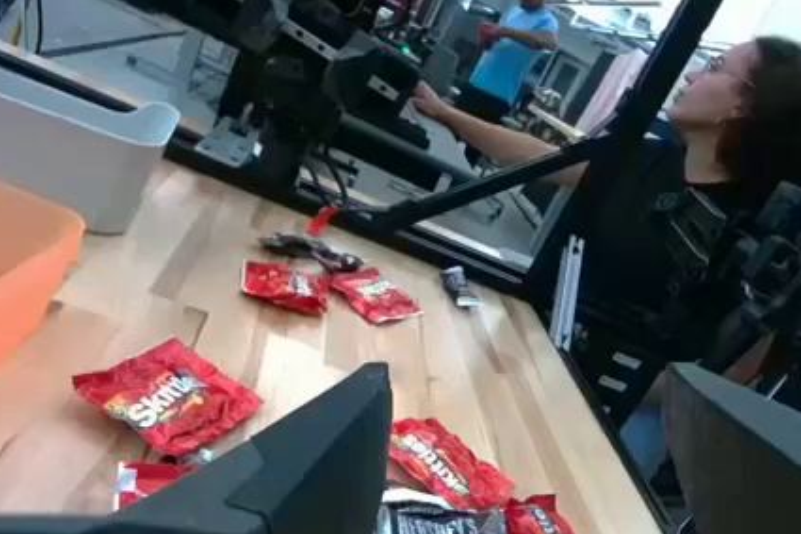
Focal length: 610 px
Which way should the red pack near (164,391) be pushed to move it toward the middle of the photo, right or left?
right

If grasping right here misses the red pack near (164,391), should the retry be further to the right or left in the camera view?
left

